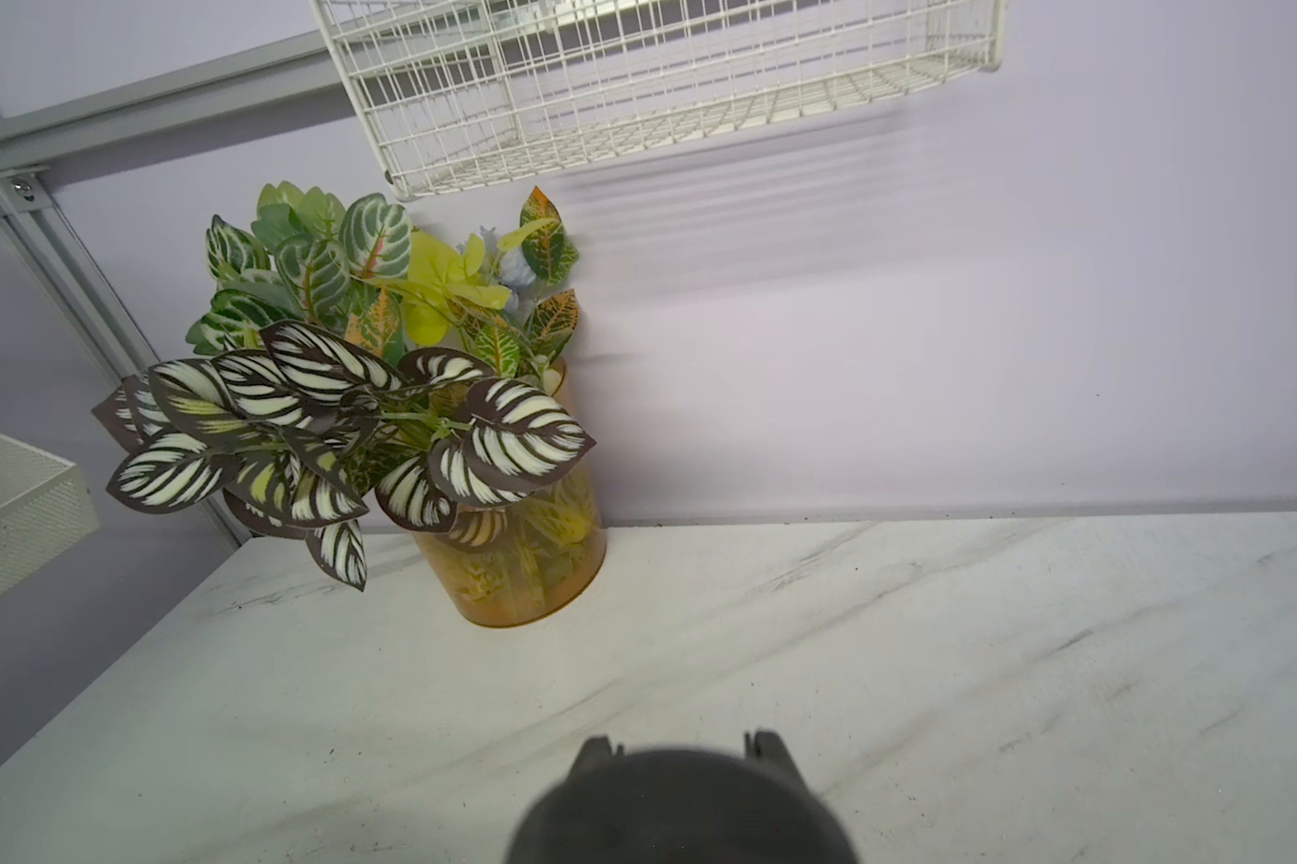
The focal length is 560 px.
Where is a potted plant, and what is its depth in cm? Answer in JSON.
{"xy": [326, 403], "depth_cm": 30.3}
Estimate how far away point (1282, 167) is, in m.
0.34
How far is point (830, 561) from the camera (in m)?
0.45
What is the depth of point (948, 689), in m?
0.35
